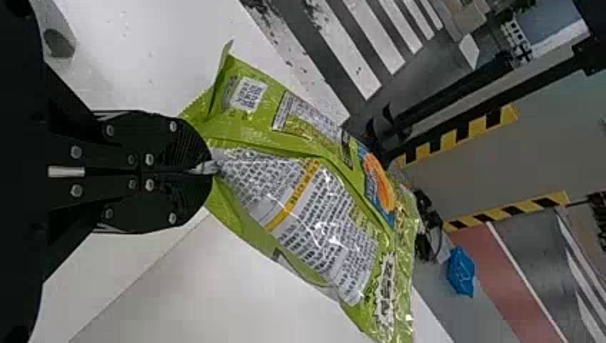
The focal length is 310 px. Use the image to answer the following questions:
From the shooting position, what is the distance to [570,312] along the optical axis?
4.052 meters

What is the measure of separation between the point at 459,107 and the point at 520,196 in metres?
0.716

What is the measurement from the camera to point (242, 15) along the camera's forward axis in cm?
49.5

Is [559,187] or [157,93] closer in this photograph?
[157,93]

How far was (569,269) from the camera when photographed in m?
4.972

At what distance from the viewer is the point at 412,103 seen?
9.733ft

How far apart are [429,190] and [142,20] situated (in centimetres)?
222.3

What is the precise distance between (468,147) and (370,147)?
24.42 inches

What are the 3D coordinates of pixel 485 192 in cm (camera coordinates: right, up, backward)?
(119.2, -14.8, -207.5)

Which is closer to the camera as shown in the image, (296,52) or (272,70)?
(272,70)

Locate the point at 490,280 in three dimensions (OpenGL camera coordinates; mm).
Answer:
(1601, -969, -2693)

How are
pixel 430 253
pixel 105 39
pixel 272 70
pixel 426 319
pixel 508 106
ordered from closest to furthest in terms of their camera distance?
pixel 105 39 < pixel 272 70 < pixel 426 319 < pixel 508 106 < pixel 430 253

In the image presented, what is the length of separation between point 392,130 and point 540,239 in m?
3.832

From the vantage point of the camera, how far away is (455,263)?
217.5cm

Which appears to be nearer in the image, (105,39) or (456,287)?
(105,39)

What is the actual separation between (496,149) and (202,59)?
2.000m

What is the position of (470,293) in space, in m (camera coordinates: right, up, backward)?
(1.137, -0.862, -2.149)

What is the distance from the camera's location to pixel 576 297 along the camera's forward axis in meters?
4.539

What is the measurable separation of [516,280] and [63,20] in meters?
3.891

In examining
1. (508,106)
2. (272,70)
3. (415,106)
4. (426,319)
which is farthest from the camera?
(415,106)

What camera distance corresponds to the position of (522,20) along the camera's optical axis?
11.132 metres

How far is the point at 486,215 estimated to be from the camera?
7.018ft

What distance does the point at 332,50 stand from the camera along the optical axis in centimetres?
228.2
